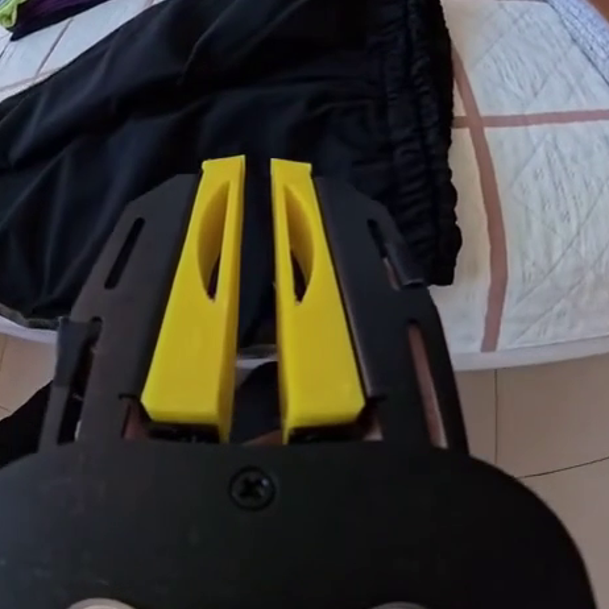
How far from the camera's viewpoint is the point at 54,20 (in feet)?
1.331

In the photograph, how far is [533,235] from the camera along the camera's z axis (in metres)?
0.225

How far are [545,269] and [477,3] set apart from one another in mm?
284

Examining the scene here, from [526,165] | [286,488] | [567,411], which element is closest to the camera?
[286,488]

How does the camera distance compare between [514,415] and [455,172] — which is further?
[514,415]

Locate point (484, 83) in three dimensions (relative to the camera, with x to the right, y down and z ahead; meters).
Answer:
(0.155, -0.169, 0.248)

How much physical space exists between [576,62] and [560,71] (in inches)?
1.25

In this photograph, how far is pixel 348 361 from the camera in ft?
0.240

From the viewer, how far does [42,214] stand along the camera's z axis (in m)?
0.284

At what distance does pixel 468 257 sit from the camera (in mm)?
235

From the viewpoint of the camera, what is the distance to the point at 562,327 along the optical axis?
0.798ft

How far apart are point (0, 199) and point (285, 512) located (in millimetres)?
424

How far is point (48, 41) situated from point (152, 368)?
0.653m

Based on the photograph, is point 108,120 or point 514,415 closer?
point 108,120

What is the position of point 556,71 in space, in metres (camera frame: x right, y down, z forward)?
(0.230, -0.182, 0.239)

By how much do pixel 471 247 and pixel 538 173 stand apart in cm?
7.7

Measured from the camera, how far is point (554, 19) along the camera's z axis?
0.260 metres

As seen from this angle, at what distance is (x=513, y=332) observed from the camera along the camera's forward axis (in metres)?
0.252

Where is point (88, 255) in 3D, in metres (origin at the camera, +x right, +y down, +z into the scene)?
(-0.176, -0.034, 0.268)

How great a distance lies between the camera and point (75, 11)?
400mm

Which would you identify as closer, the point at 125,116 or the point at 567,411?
the point at 125,116

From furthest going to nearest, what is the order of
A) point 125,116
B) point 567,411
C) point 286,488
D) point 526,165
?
point 567,411 > point 125,116 > point 526,165 > point 286,488

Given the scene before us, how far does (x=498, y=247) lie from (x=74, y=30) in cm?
63.1
